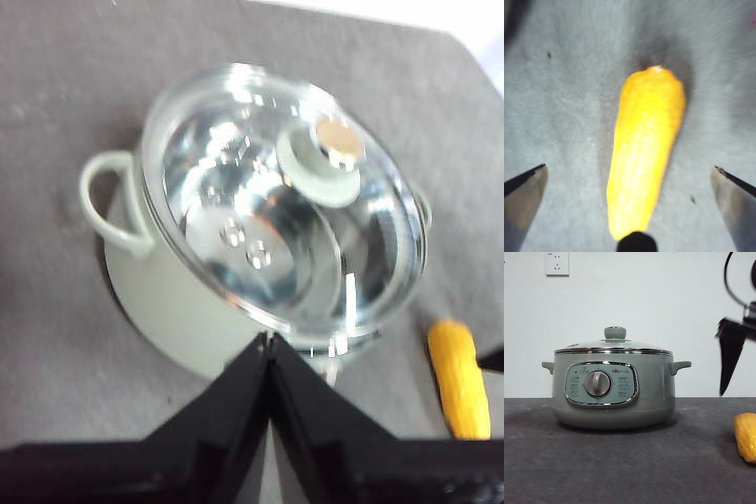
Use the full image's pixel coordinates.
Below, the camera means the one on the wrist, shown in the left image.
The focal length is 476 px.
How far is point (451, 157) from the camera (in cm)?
73.9
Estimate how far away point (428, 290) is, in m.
0.576
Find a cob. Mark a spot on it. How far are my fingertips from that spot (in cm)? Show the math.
Where the fingertips would meet: pixel (268, 349), depth ≈ 13.3 cm
Cob: pixel (457, 376), depth ≈ 48.7 cm
Forward = object depth − fingertip depth = 48.7 − 13.3 = 35.4 cm
Right of the fingertips ≈ 19.3 cm
Down from the fingertips ≈ 9.9 cm
Straight-line distance = √(forward² + right² + down²) = √(35.4² + 19.3² + 9.9²) = 41.5 cm
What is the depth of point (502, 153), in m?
0.820
